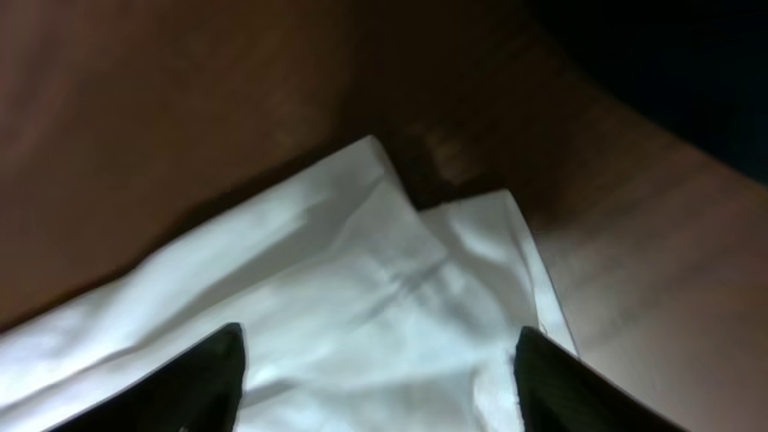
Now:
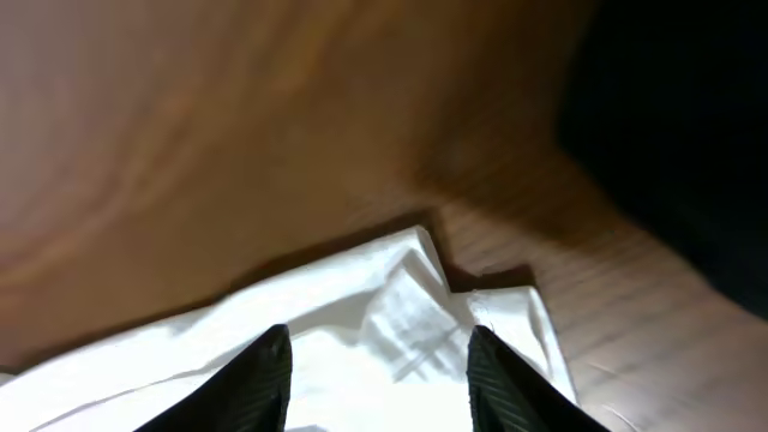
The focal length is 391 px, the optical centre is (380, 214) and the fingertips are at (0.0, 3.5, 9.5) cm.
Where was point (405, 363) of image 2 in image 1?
[386, 295]
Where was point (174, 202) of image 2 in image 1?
[54, 150]
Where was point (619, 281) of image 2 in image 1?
[598, 169]
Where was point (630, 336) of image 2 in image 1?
[613, 229]
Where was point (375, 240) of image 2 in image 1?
[322, 161]
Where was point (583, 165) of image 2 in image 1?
[554, 36]
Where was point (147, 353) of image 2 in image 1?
[57, 342]
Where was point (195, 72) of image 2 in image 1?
out of view
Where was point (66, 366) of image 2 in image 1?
out of view
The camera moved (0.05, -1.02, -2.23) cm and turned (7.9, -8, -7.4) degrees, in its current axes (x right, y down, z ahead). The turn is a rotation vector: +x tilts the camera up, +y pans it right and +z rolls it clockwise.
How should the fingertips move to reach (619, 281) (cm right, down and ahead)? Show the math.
In image 1: (598, 169)
Lens distortion: small
With the camera's turn undone = (598, 169) rotated by (-7.9, 8, 7.4) degrees = (677, 256)
Disparity in x = 677 − 619 = 58 px
Pixels from centre = 677 − 380 = 297 px
Depth = (focal length × move right − pixels from centre × move ahead) / disparity = (391 × 0.05 − 297 × (-2.23)) / 58 = (19.55 − (-662.31)) / 58 = 681.86 / 58 = 11.8 cm
Right of the camera = (x − centre x) × depth / focal length = (619 − 380) × 11.8 / 391 = 7.2 cm
Down from the camera = (y − centre y) × depth / focal length = (281 − 214) × 11.8 / 391 = 2.0 cm
Offset = (right, down, depth) − fingertips = (7.2, 2.0, 11.8) − (0.0, 3.5, 9.5) = (7.2, -1.5, 2.3) cm
Between the fingers? no
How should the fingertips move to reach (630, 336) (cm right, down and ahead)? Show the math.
In image 1: (613, 229)
Lens distortion: small
With the camera's turn undone = (613, 229) rotated by (-7.9, 8, 7.4) degrees = (692, 326)
Disparity in x = 692 − 630 = 62 px
Pixels from centre = 692 − 380 = 312 px
Depth = (focal length × move right − pixels from centre × move ahead) / disparity = (391 × 0.05 − 312 × (-2.23)) / 62 = (19.55 − (-695.76)) / 62 = 715.31 / 62 = 11.5 cm
Right of the camera = (x − centre x) × depth / focal length = (630 − 380) × 11.5 / 391 = 7.4 cm
Down from the camera = (y − centre y) × depth / focal length = (336 − 214) × 11.5 / 391 = 3.6 cm
Offset = (right, down, depth) − fingertips = (7.4, 3.6, 11.5) − (0.0, 3.5, 9.5) = (7.4, 0.1, 2.0) cm
Between the fingers? no
